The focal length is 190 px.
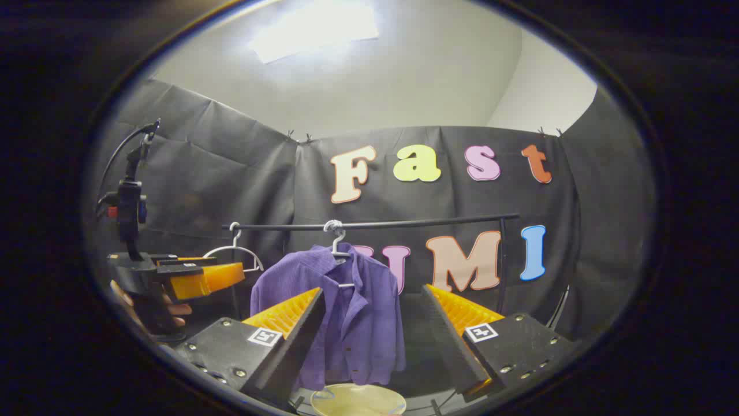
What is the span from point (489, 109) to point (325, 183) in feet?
7.45

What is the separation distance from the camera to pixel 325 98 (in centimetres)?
170.4

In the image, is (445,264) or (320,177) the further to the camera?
(320,177)

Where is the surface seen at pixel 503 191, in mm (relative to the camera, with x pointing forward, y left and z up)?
(726, -650, 116)

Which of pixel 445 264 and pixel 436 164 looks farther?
pixel 436 164

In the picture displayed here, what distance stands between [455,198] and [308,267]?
2.276 feet

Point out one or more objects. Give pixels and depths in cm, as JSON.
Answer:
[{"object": "shirt", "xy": [346, 323], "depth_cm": 38.6}]

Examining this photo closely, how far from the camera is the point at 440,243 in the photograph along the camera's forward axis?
0.70m

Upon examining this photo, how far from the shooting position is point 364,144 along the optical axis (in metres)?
0.99

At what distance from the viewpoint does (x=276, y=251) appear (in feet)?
2.58

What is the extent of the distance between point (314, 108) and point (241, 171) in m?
1.70

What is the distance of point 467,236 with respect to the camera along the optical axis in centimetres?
70.1

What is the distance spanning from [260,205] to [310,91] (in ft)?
5.55

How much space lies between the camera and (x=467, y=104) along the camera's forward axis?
5.324 ft

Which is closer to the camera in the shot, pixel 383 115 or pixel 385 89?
pixel 385 89

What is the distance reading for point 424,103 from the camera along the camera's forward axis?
1724 mm

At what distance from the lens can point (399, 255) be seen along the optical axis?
74.9 centimetres

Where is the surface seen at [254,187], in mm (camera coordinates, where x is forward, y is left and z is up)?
(734, 539, 132)
